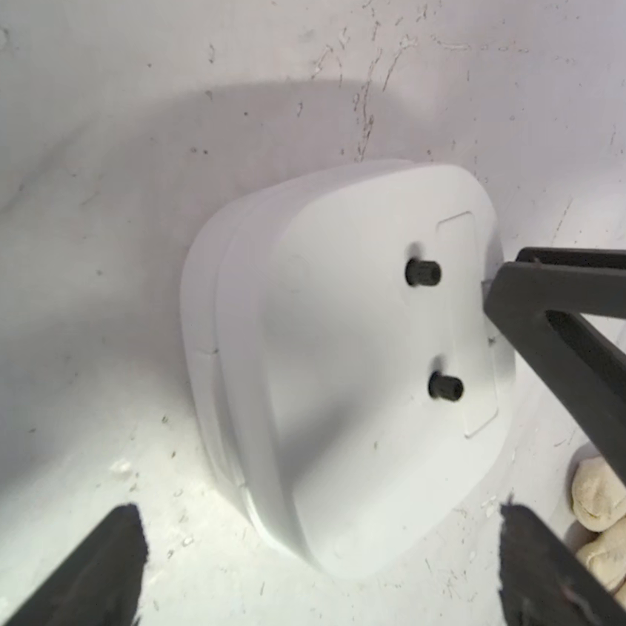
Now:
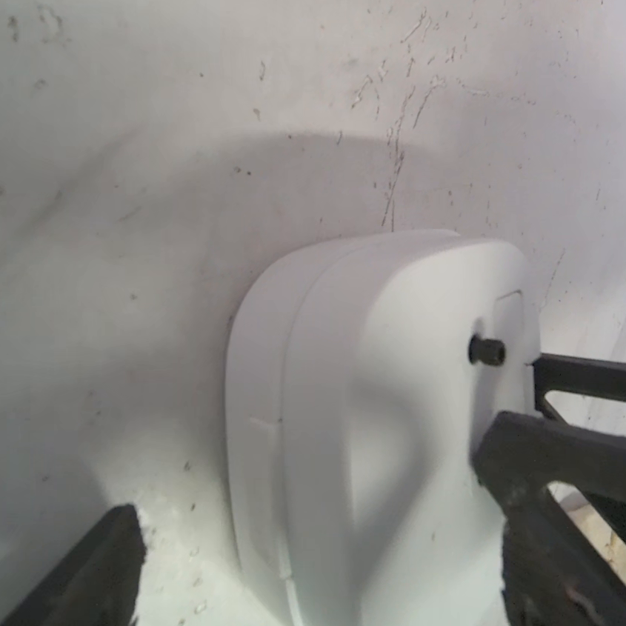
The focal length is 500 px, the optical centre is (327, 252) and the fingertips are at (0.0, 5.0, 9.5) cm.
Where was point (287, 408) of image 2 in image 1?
[219, 340]
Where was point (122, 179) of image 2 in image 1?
[79, 168]
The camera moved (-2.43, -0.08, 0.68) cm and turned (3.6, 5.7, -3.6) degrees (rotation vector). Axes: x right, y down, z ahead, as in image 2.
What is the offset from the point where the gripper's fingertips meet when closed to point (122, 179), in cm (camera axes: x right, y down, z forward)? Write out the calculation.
In image 1: (79, 168)
Lens distortion: small
Without the rotation = (79, 168) rotated by (-3.6, -5.7, 3.6) degrees = (22, 179)
Disparity in x = 22 - 122 = -100 px
Pixels from centre = 22 - 327 = -305 px
Depth = (focal length * move right - pixels from centre * move ahead) / disparity = (500 * (-2.43) - (-305) * 0.68) / (-100) = (-1215 - (-207.4)) / (-100) = -1007.6 / (-100) = 10.1 cm
Right of the camera = (x - centre x) * depth / focal length = (122 - 327) * 10.1 / 500 = -4.1 cm
Down from the camera = (y - centre y) * depth / focal length = (179 - 252) * 10.1 / 500 = -1.5 cm
Offset = (right, down, depth) - fingertips = (-4.1, -1.5, 10.1) - (0.0, 5.0, 9.5) = (-4.1, -6.5, 0.6) cm
Between the fingers? no
